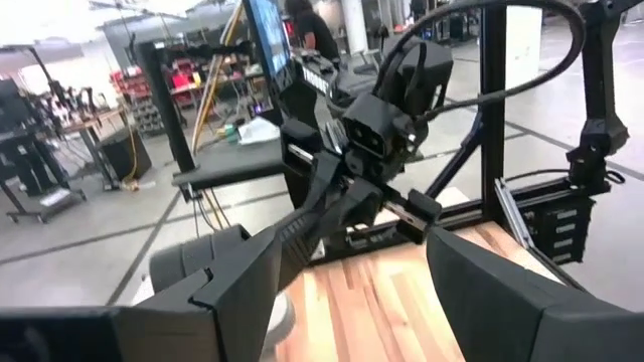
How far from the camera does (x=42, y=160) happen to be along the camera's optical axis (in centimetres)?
368.3

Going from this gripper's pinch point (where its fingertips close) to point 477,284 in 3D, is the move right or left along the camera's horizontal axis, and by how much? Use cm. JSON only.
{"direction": "right", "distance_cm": 2.6}

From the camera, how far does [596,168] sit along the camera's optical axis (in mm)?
725

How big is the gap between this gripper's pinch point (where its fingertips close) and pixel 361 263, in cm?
62.9

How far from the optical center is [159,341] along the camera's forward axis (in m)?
0.041

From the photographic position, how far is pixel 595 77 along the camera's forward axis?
65.2 centimetres

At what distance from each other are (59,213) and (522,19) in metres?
5.536

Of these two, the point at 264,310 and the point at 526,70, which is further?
the point at 526,70

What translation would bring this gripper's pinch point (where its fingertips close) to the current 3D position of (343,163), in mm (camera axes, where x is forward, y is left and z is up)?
(217, -9, 40)

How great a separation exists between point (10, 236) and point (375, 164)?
4490mm

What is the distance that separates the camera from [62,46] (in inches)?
158.76

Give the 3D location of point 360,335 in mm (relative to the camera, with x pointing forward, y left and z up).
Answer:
(558, -61, -260)

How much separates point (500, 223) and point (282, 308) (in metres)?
0.558

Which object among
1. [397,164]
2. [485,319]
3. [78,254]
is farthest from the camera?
[78,254]

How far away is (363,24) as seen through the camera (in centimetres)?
495.2

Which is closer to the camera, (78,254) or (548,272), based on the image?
(548,272)

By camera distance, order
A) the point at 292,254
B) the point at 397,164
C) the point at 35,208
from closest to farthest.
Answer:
the point at 292,254, the point at 397,164, the point at 35,208

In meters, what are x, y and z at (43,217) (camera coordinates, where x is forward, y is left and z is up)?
(3.554, 3.101, -0.371)

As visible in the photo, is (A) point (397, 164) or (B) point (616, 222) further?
(B) point (616, 222)

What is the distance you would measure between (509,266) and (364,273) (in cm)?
63.6

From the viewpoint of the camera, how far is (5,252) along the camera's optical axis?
3019 millimetres

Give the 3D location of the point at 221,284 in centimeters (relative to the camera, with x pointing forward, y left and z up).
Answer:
(6.6, 2.1, -2.0)

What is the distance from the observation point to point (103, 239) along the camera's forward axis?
287.4 cm

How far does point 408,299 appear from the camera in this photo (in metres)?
0.604

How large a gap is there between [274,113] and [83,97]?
4.199 m

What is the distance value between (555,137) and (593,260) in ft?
5.177

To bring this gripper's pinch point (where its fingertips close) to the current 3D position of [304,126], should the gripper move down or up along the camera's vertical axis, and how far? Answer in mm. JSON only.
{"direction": "up", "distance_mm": 81}
